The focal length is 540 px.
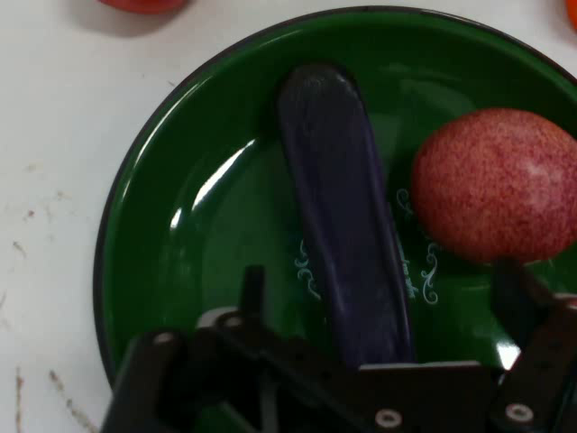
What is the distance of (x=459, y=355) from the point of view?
218mm

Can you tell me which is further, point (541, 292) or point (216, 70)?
point (216, 70)

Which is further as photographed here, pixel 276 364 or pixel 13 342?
pixel 13 342

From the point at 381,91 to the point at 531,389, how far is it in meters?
0.166

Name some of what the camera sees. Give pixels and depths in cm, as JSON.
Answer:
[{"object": "green plate", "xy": [198, 225], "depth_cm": 23.7}, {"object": "dark purple eggplant", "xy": [343, 225], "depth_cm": 20.5}]

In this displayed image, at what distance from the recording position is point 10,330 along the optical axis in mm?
231

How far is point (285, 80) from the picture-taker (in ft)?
0.743

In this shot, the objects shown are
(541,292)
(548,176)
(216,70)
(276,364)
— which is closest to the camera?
(276,364)

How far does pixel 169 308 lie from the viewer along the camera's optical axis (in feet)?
0.742

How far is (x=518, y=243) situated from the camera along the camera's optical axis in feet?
0.619

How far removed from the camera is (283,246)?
233mm

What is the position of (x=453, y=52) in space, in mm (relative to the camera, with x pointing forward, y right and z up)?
(227, 68, 68)

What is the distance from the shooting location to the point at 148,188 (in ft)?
0.731

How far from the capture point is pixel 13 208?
0.807ft

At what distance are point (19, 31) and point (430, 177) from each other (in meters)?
0.215

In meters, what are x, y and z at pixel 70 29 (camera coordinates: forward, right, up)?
(0.273, -0.108, 0.093)

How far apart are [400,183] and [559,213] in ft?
0.227
